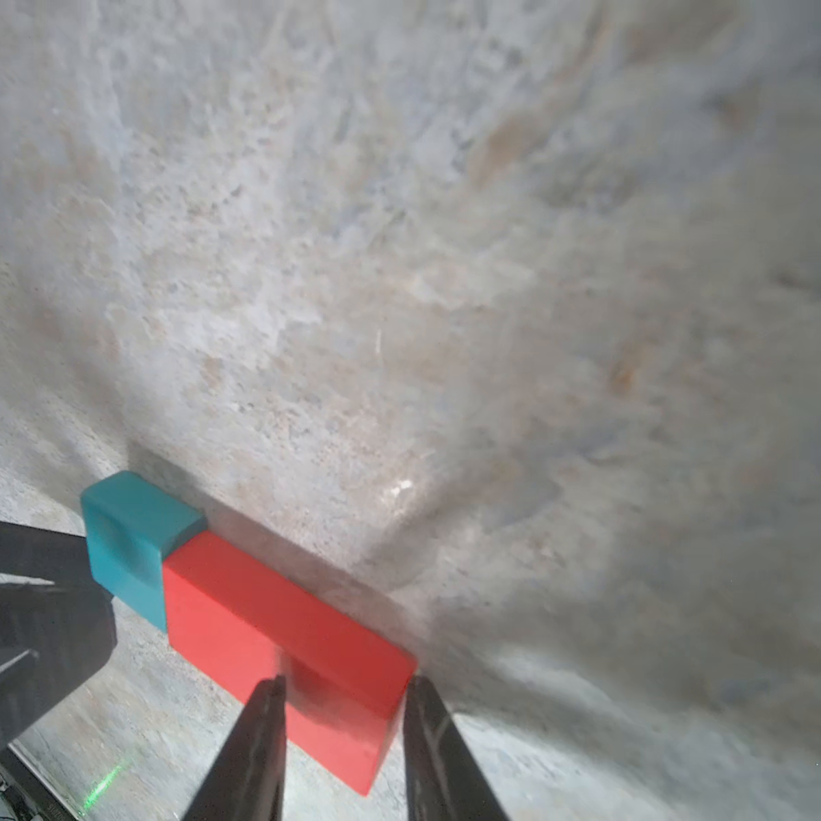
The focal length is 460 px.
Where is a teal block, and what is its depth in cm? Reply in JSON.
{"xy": [139, 523], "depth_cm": 11.1}
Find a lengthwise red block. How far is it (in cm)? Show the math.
Position in the image: (254, 628)
Endpoints: (164, 587), (394, 729)
Size in pixels = sqrt((394 - 164)^2 + (729 - 587)^2) = 270 px
Actual size ≈ 5.9 cm
Distance = focal length * actual size / size in pixels = 460 * 5.9 / 270 = 10.1 cm
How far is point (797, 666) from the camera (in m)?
0.063
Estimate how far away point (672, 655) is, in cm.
7.1
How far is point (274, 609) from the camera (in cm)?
10.1
